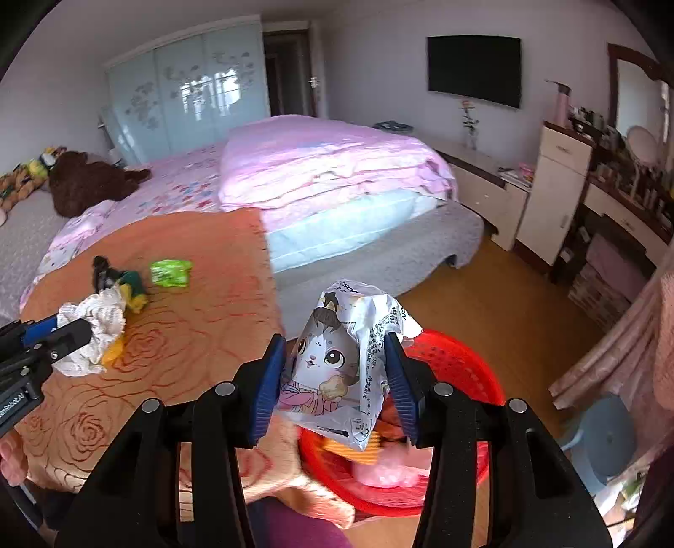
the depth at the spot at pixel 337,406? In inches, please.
3.7 in.
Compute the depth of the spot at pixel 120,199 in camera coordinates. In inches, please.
43.7 in.
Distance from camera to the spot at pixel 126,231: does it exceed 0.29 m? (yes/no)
Yes.
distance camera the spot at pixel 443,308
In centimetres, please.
99.3 cm.
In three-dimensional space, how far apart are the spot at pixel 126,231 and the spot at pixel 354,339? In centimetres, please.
62.8 cm.
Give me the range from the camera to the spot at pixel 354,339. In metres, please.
0.100 m.
